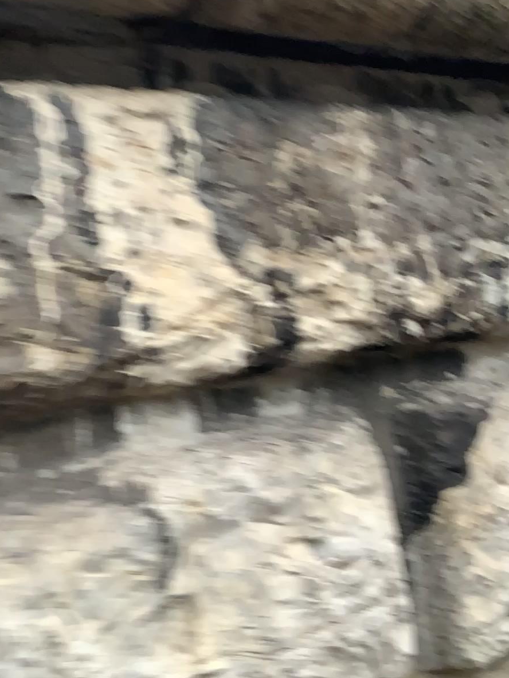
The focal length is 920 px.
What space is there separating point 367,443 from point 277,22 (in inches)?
21.5

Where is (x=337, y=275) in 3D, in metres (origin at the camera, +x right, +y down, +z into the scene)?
(0.10, -0.08, 1.15)

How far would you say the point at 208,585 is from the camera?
101 cm

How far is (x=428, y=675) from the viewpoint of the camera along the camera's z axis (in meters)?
1.34

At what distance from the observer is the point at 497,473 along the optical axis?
1.35 meters

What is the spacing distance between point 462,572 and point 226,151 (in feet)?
2.19

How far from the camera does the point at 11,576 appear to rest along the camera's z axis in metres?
0.86

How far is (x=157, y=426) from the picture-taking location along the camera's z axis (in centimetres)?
107

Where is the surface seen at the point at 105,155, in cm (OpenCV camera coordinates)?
(-16, -19, 96)

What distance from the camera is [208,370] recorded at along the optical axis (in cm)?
105

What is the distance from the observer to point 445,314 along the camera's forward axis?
1.30 meters

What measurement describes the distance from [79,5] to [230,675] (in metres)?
0.72

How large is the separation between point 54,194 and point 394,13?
52cm

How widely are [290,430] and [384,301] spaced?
214 millimetres

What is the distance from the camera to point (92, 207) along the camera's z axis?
946 mm

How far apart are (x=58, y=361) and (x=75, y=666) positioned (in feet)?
0.94

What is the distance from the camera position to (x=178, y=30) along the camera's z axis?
112 centimetres

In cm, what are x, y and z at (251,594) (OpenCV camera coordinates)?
(0, 28, 104)
